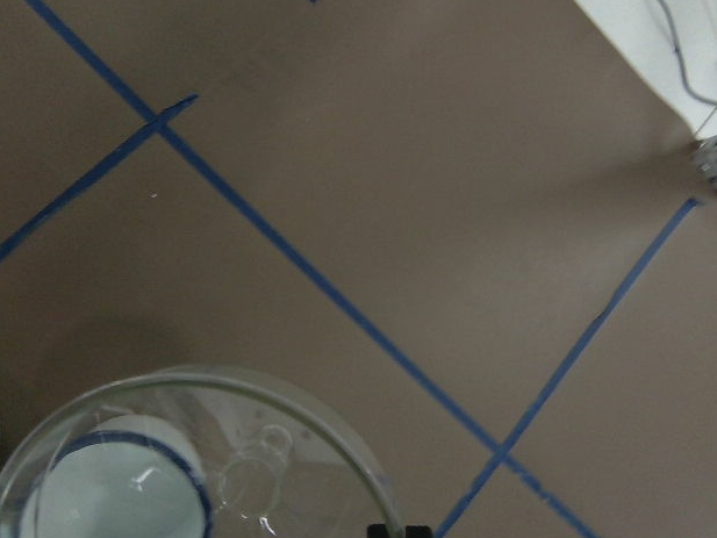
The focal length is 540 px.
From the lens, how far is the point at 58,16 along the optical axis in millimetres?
415

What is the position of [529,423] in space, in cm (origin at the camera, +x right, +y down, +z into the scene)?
(15.3, 13.8, 48.2)

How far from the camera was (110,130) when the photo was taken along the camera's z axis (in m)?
0.417

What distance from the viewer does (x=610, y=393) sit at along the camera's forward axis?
50.5 centimetres

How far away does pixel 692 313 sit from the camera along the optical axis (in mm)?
536

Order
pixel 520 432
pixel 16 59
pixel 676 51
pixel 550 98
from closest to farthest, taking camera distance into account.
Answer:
pixel 16 59
pixel 520 432
pixel 550 98
pixel 676 51

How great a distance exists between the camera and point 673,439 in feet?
1.696

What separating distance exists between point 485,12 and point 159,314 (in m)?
0.400

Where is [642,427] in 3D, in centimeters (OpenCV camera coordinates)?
(26.9, 15.0, 51.0)

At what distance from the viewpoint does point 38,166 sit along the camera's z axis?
1.321ft

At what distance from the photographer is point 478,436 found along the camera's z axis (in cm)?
46.9

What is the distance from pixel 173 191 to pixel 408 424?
270mm

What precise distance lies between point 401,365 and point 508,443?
12.1 cm

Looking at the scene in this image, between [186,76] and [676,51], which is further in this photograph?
[676,51]

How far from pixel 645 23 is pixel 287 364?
2.090 ft

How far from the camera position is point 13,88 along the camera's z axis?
1.321ft

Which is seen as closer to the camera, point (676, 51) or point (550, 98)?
point (550, 98)

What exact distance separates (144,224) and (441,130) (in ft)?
0.870

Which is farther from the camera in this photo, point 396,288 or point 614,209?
point 614,209

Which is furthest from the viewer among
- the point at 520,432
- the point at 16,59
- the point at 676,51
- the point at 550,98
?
the point at 676,51

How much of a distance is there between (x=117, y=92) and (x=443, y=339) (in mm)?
332

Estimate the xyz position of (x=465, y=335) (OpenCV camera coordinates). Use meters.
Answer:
(0.094, 0.058, 0.474)

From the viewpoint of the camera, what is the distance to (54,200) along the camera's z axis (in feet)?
1.323
